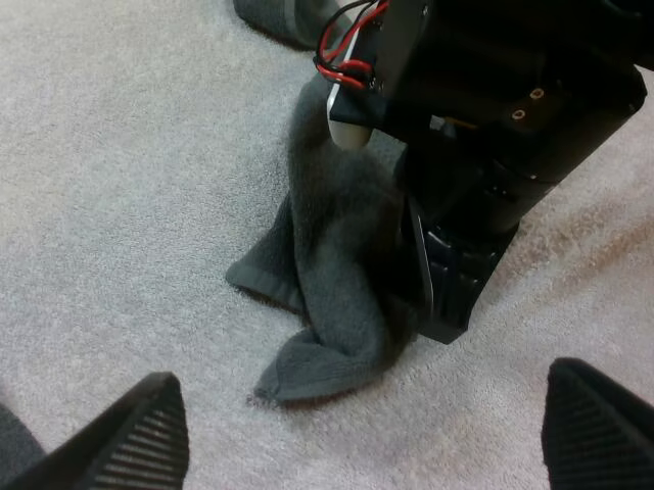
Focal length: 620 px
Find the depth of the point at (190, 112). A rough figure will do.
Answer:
approximately 483 mm
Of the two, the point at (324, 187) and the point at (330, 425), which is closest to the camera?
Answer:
the point at (330, 425)
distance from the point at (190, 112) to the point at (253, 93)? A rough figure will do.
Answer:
approximately 55 mm
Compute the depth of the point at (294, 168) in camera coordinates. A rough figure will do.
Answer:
approximately 432 mm
